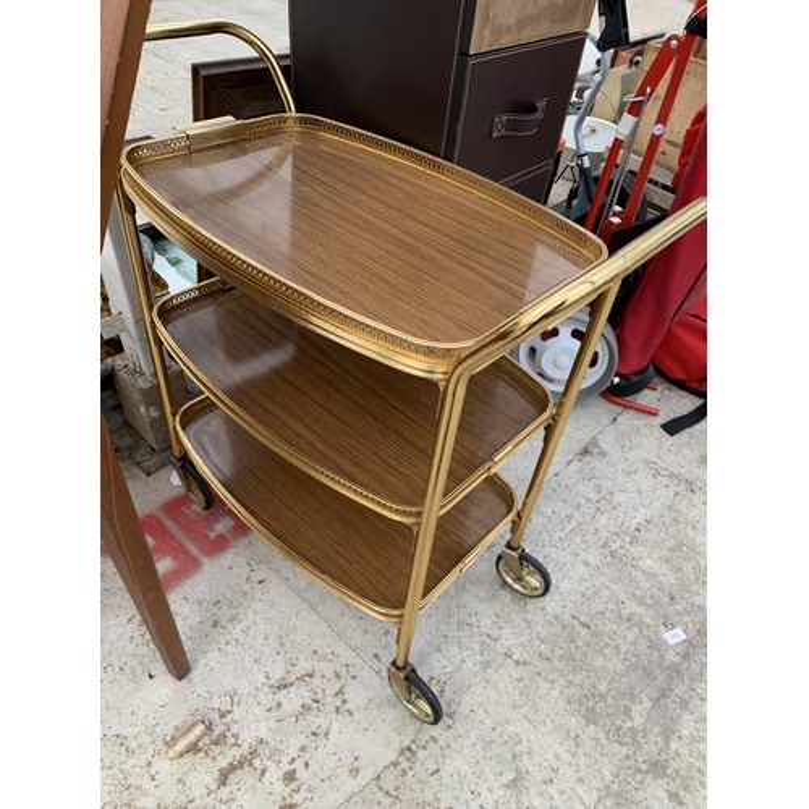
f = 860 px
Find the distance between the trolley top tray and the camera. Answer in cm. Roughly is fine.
Maybe 107 centimeters.
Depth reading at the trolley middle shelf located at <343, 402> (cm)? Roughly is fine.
122 centimeters, roughly.
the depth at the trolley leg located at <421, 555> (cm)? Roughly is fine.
It's about 107 centimeters away.
